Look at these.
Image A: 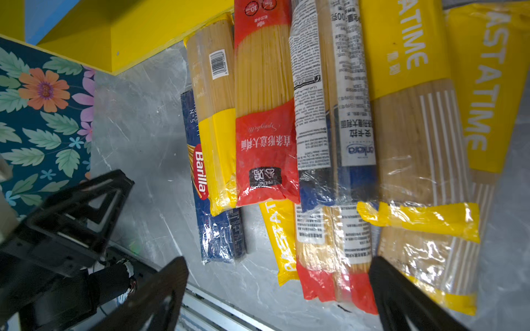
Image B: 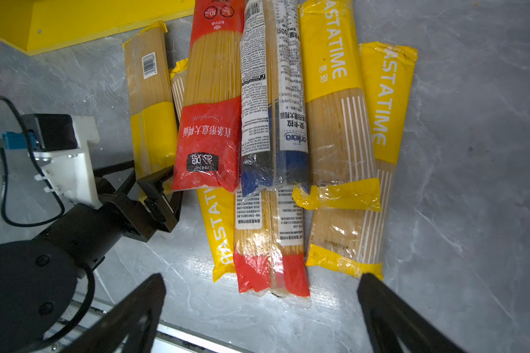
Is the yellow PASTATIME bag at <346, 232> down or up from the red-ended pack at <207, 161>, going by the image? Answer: down
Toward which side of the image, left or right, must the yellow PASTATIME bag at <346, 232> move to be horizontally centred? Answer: left
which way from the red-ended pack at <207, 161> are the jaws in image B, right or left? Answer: right
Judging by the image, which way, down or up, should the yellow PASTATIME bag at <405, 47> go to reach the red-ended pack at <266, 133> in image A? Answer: down
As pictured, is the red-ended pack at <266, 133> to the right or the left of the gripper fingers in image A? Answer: left
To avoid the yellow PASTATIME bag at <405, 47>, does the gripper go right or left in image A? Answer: left
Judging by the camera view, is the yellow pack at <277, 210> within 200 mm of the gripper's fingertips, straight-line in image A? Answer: Yes
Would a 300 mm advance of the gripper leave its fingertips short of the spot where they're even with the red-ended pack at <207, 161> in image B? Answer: No
